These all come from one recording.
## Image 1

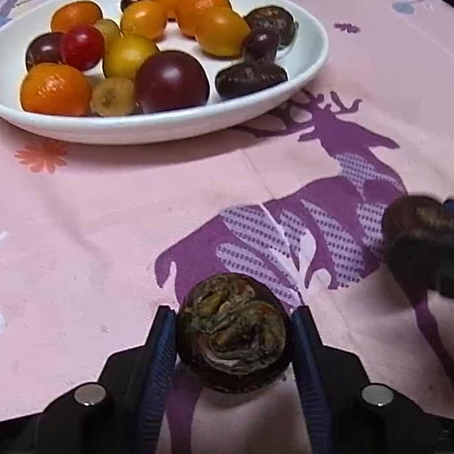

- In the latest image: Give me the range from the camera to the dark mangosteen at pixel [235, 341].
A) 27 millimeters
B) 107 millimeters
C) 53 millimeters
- B
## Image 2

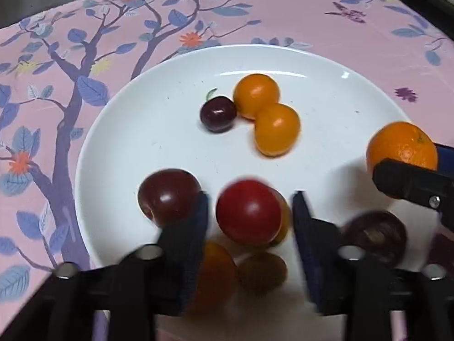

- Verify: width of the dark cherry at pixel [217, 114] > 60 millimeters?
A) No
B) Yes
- A
